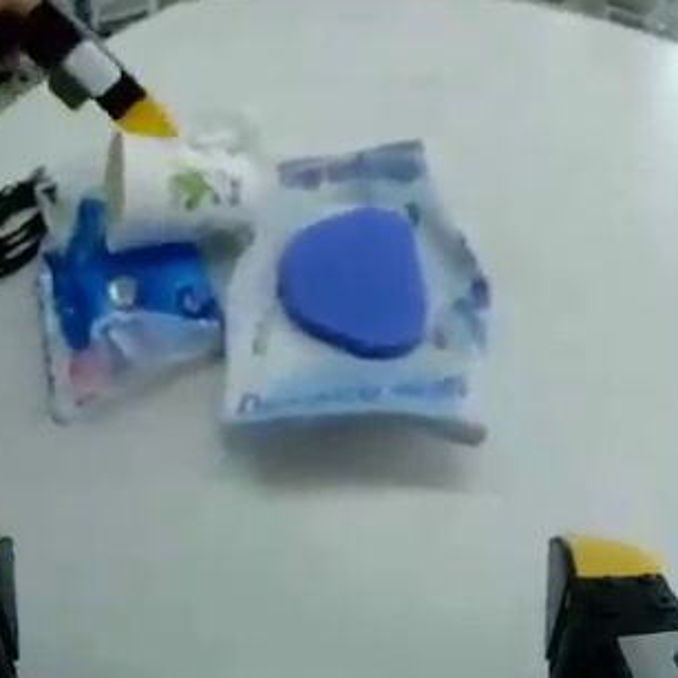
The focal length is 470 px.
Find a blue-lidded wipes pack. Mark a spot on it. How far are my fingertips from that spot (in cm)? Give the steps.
Where the fingertips would meet: pixel (315, 532), depth ≈ 12.8 cm
Blue-lidded wipes pack: pixel (356, 294), depth ≈ 22.3 cm
Forward = object depth - fingertip depth = 22.3 - 12.8 = 9.5 cm
Right of the fingertips ≈ 2.8 cm
Down from the fingertips ≈ -7.8 cm
Straight-line distance = √(forward² + right² + down²) = √(9.5² + 2.8² + (-7.8)²) = 12.6 cm
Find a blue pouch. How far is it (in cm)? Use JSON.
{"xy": [124, 305], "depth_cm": 21.6}
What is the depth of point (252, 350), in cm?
20.8
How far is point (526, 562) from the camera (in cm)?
15.0
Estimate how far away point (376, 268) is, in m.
0.23
